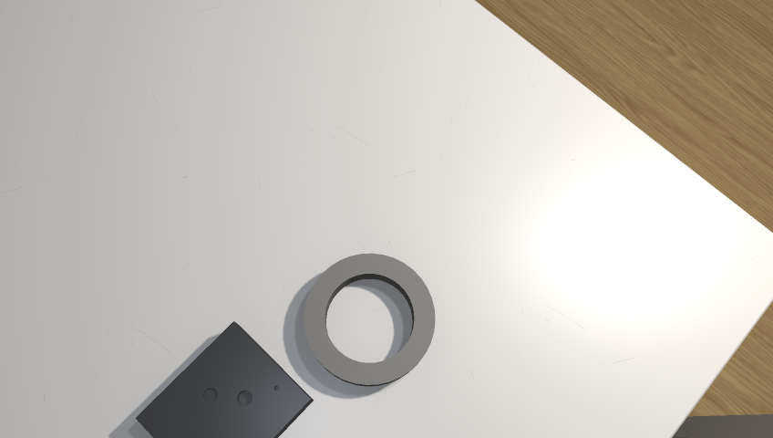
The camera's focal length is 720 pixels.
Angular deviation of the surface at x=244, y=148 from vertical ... 90°
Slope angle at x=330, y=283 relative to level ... 0°
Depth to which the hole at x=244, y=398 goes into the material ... 6 mm
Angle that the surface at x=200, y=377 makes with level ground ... 0°
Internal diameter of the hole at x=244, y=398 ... 12 mm
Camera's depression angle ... 74°
